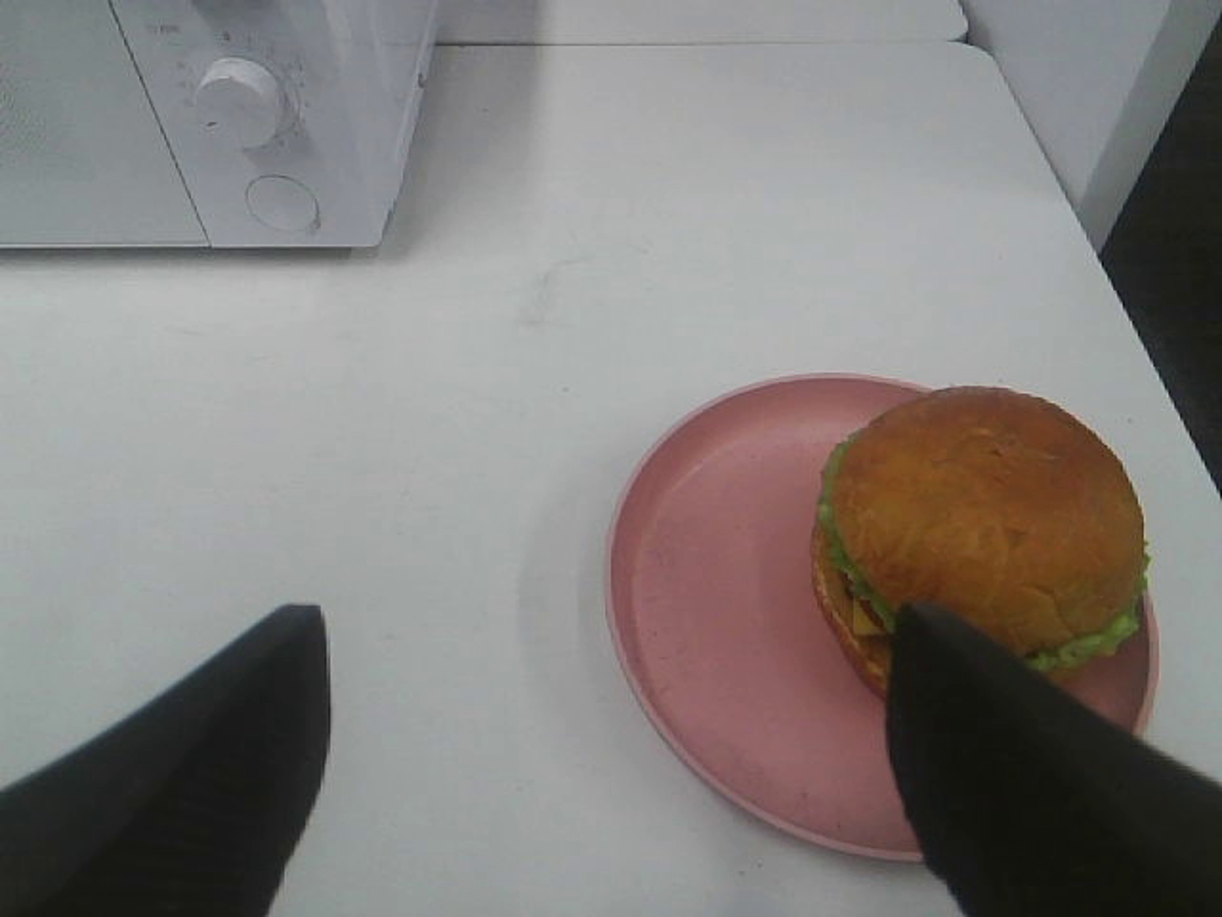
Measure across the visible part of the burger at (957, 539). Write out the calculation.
Real size ≈ 10.8 cm
Edges: (813, 546), (1143, 530)
Apparent size = √((1143 - 813)² + (546 - 530)²) = 330 px
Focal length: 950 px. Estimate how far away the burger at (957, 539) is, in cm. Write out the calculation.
Depth = focal length · real size / apparent size = 950 · 10.8 / 330 = 31.1 cm
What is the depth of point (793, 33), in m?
0.69
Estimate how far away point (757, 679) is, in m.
0.36
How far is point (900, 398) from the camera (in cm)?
42.2
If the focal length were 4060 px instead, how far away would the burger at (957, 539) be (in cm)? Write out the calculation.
Depth = focal length · real size / apparent size = 4060 · 10.8 / 330 = 132.9 cm
